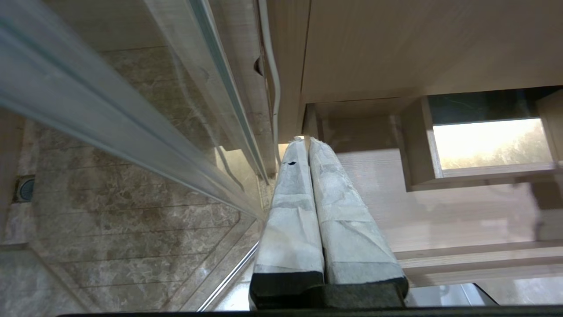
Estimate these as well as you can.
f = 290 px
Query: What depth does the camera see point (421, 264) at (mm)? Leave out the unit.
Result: 545
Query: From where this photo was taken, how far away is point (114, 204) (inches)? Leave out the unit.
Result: 36
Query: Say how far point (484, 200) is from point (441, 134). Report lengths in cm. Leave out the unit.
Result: 19
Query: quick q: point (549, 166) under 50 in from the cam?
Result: Yes.
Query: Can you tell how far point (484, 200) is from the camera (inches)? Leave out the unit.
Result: 27
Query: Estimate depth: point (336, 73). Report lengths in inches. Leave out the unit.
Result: 17
